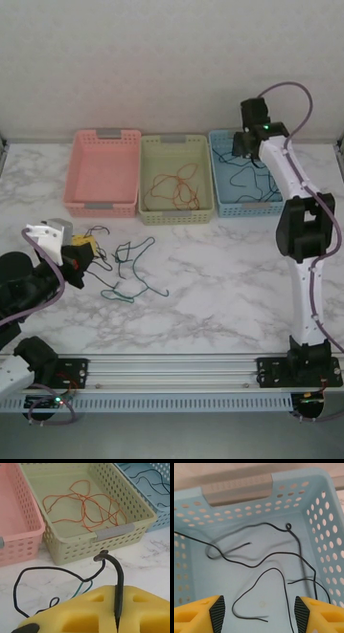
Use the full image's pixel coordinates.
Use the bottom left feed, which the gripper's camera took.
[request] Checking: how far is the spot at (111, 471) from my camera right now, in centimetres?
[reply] Roughly 56.1 centimetres from the viewpoint.
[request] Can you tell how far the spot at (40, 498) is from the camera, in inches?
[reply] The depth is 21.8 inches.
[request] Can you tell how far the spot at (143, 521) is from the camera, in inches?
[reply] It's roughly 17.5 inches from the lens.
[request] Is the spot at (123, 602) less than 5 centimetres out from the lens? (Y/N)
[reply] N
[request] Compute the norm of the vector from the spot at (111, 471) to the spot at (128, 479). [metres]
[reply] 0.057 metres or so.
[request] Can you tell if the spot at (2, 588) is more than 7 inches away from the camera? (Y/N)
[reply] Y
